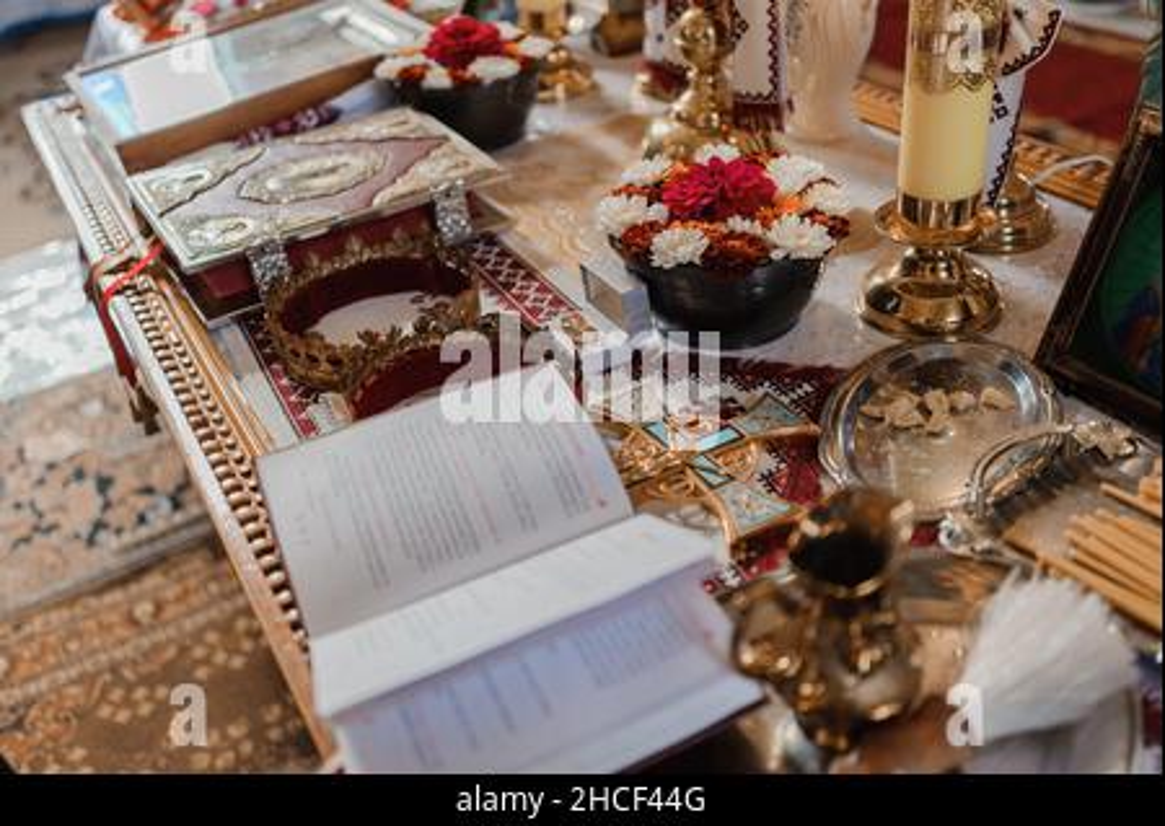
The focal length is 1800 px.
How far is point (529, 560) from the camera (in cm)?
104.2
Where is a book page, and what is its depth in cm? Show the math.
Position in the image: (565, 697)
Edge pixels: (343, 749), (726, 656)
Apparent size = √((726 - 343)² + (749 - 656)²) = 394 px
Real size ≈ 20.9 cm
Depth = focal length · real size / apparent size = 1800 · 20.9 / 394 = 95.5 cm
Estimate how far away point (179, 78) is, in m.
1.777
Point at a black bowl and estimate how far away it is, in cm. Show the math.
Position in the image: (731, 299)
Edge pixels: (651, 301), (811, 296)
Apparent size = √((811 - 651)² + (301 - 296)²) = 160 px
Real size ≈ 11.3 cm
Depth = focal length · real size / apparent size = 1800 · 11.3 / 160 = 127.1 cm
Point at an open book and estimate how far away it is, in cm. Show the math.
Position in the image: (498, 596)
Edge pixels: (260, 472), (736, 710)
Apparent size = √((736 - 260)² + (710 - 472)²) = 532 px
Real size ≈ 29.4 cm
Depth = focal length · real size / apparent size = 1800 · 29.4 / 532 = 99.5 cm
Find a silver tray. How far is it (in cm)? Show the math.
Position in the image: (920, 449)
Edge pixels: (821, 459), (1047, 379)
Apparent size = √((1047 - 821)² + (459 - 379)²) = 240 px
Real size ≈ 15.6 cm
Depth = focal length · real size / apparent size = 1800 · 15.6 / 240 = 117.0 cm
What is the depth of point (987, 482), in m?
1.108
